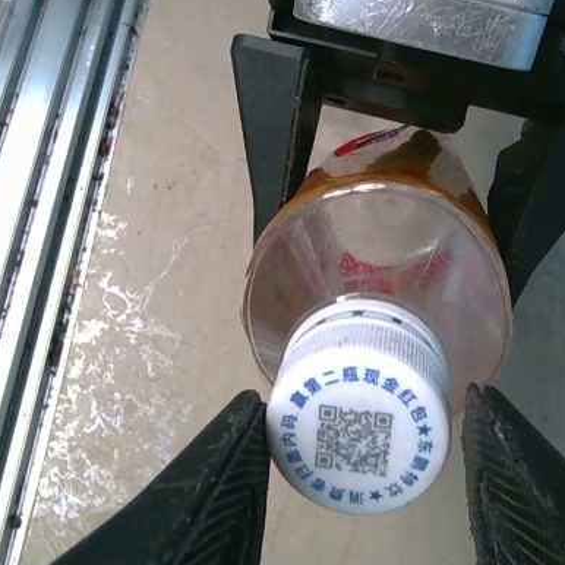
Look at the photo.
The width across the white cap works out to 0.028 m.
In camera coordinates, the white cap has a depth of 0.089 m.
